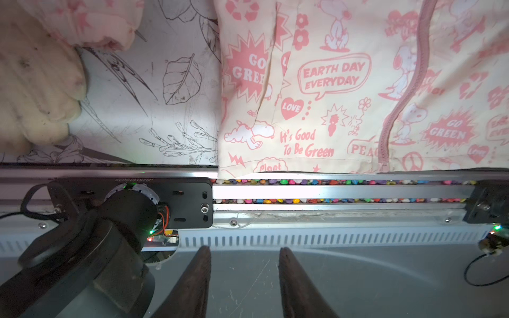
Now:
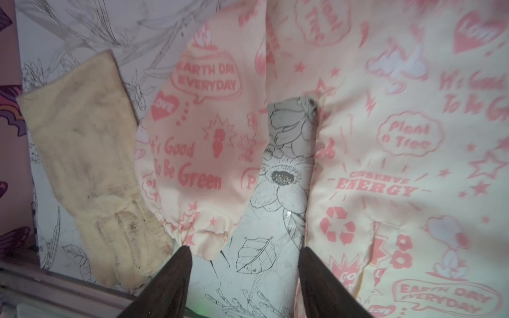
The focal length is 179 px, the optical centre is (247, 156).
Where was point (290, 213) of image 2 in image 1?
[207, 20]
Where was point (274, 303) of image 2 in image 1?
[208, 129]
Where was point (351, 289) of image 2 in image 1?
[264, 81]
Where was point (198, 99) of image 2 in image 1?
out of view
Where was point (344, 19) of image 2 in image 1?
out of view
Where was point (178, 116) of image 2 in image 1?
out of view
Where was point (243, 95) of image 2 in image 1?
out of view
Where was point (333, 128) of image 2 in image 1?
out of view
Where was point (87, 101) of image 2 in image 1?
out of view
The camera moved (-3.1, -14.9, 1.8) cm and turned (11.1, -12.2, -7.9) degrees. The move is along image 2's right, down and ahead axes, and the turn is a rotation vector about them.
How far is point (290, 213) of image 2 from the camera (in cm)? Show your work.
Match in image 1: (207, 20)
Lens distortion: small, but non-square pixels can throw off triangulation
Depth by eye ≈ 18.7 cm
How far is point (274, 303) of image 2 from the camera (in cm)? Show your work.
Match in image 1: (208, 129)
Lens distortion: small, but non-square pixels can throw off triangulation
Depth by eye ≈ 20.8 cm
